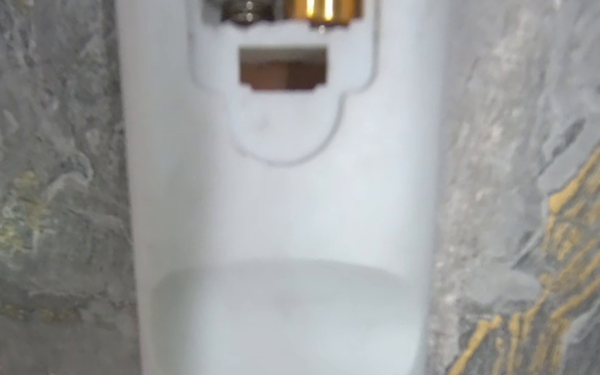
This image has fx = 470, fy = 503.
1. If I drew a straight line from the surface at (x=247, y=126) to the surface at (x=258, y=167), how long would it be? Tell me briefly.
Best guess: 0.5 centimeters.
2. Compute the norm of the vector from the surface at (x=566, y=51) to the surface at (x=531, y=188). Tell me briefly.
About 2.3 centimeters, straight-line.
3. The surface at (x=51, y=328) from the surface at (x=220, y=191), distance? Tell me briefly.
About 5.8 centimeters, straight-line.
